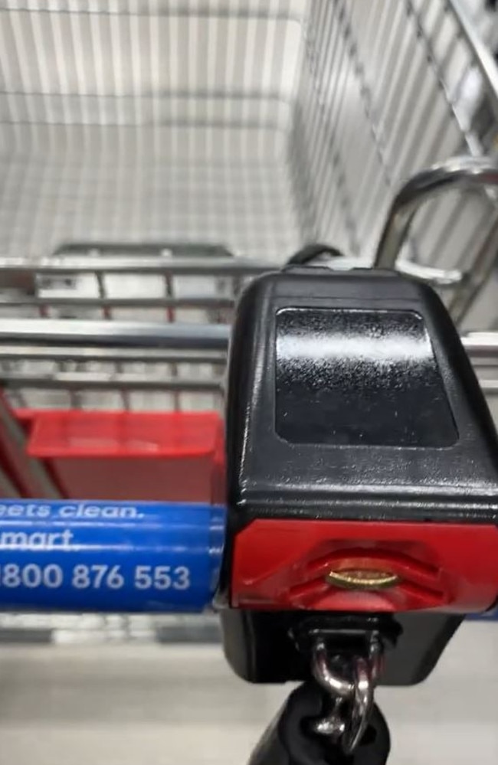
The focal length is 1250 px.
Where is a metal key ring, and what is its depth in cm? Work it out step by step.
Location: (358, 706)
Edge pixels: (350, 753), (366, 660)
Span in the image = √((366 - 350)² + (753 - 660)²) = 94 px
True span ≈ 2.7 cm
Distance from the camera = focal length × true span / span in the image = 1250 × 2.7 / 94 = 35.9 cm
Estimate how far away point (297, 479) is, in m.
0.35
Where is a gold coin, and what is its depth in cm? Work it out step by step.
Location: (362, 579)
Edge pixels: (325, 578), (398, 580)
Span in the image = √((398 - 325)² + (580 - 578)²) = 73 px
True span ≈ 2.1 cm
Distance from the camera = focal length × true span / span in the image = 1250 × 2.1 / 73 = 36.0 cm
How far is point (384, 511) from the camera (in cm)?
34.4
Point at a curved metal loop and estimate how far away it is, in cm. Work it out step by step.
Location: (347, 693)
Edge pixels: (344, 753), (373, 636)
Span in the image = √((373 - 344)² + (753 - 636)²) = 121 px
True span ≈ 3.5 cm
Distance from the camera = focal length × true span / span in the image = 1250 × 3.5 / 121 = 36.2 cm
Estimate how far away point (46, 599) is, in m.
0.37
